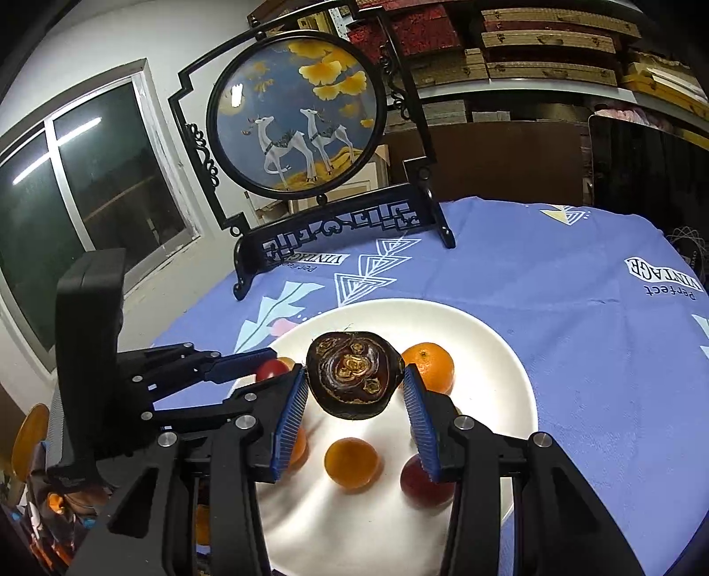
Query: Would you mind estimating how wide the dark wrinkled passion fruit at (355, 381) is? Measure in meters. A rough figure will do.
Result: I'd estimate 0.04 m.
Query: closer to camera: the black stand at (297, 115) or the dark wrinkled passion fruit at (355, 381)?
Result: The dark wrinkled passion fruit is nearer.
